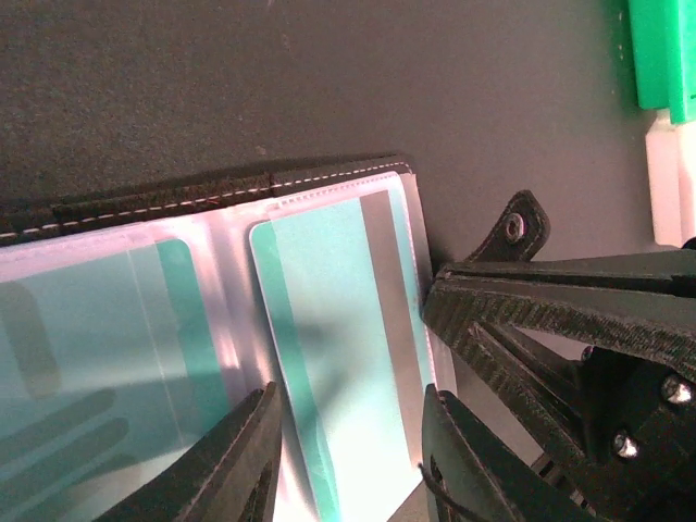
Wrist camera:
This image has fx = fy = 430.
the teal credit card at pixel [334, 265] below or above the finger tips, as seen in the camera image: above
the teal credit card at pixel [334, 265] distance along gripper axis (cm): 3.0
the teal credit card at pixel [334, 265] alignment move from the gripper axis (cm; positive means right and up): [-0.5, 2.2]
